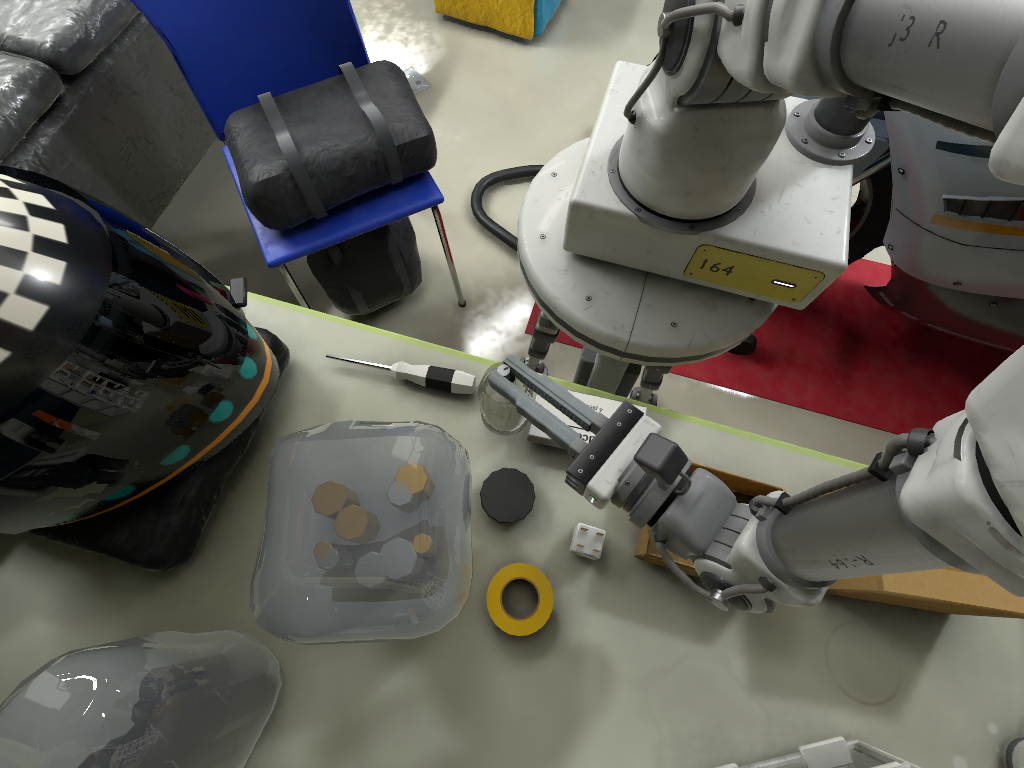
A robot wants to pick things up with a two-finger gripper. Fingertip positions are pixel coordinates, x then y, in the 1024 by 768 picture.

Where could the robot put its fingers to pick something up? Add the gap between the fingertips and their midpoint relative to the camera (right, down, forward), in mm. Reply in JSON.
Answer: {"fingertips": [[562, 534], [610, 549]], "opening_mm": 50, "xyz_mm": [75, 160, 500]}

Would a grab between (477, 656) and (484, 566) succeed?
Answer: No

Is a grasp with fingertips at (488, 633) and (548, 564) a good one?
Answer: Yes

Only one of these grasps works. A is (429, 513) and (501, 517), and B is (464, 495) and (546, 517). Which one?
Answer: B

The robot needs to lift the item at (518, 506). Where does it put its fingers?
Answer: [[472, 497], [543, 497]]

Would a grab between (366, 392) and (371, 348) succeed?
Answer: No

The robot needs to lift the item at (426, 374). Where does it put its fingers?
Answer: [[395, 390], [406, 358]]

